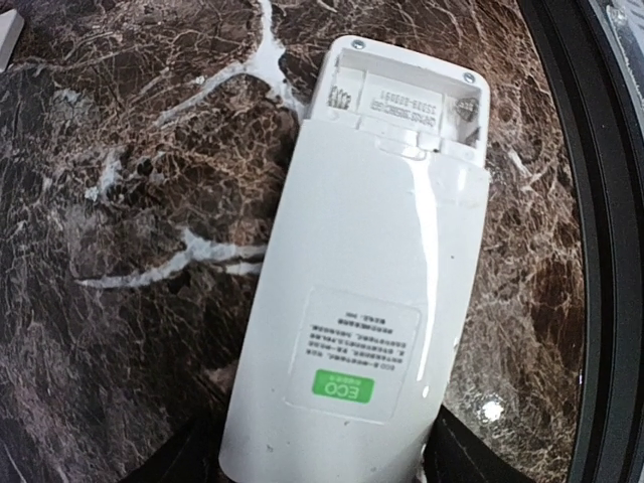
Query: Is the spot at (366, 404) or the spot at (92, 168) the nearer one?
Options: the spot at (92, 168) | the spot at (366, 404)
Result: the spot at (366, 404)
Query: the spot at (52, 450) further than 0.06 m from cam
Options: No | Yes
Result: Yes
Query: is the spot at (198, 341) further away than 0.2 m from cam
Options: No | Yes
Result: No
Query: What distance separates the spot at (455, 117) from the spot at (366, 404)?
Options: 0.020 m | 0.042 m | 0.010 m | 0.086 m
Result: 0.086 m
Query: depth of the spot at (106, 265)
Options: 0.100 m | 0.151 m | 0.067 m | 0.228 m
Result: 0.100 m
